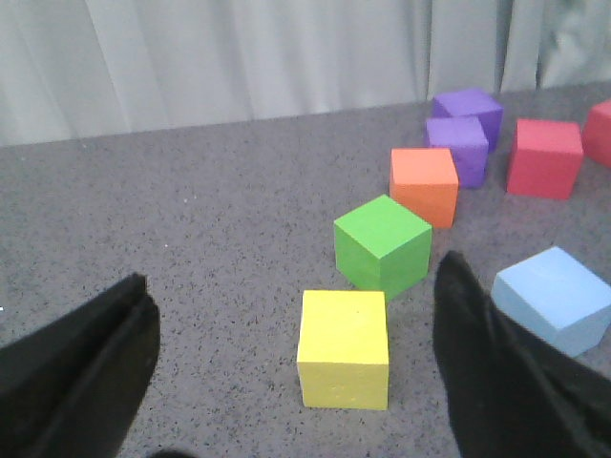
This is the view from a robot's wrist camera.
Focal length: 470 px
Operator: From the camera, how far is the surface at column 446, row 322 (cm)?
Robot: 10.3 cm from the camera.
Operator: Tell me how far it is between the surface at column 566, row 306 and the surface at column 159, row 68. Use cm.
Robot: About 56.0 cm, straight-line.
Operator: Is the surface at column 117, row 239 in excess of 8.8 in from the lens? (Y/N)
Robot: Y
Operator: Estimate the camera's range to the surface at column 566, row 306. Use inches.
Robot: Approximately 12.8 in.
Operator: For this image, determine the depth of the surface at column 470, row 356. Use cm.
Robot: That's 9.3 cm.
